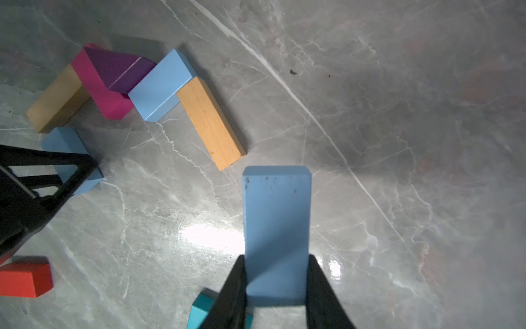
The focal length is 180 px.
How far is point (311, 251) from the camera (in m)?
0.169
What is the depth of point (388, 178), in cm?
15.3
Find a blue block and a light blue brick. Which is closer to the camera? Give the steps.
Blue block: pixel (276, 187), depth ≈ 7.6 cm
Light blue brick: pixel (63, 139), depth ≈ 18.4 cm
Depths: 7.6 < 18.4
Closer to the camera: blue block
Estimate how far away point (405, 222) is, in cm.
15.4
